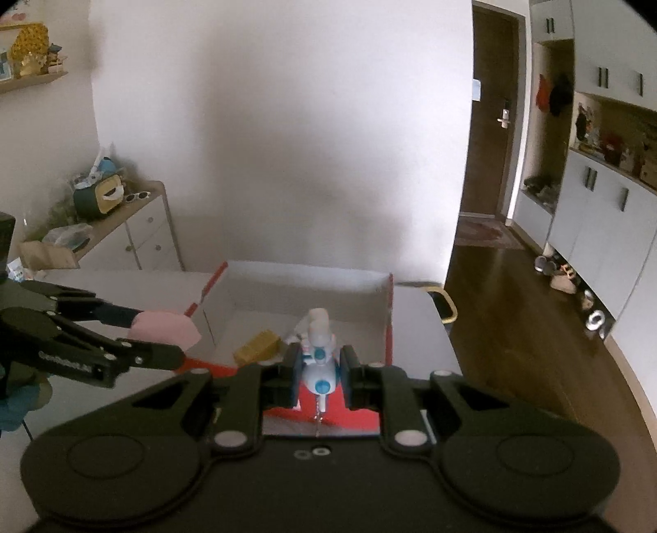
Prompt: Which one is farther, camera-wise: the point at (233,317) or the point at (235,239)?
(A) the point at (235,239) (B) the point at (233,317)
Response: A

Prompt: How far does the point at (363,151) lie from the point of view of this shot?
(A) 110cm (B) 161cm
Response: A

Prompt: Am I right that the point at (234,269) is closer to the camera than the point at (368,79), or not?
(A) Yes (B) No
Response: A

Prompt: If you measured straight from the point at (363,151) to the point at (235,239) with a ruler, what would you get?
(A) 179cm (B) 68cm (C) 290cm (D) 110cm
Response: B

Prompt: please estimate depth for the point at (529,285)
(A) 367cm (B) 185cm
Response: B

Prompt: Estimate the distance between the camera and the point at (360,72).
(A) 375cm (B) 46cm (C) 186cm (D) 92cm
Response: D

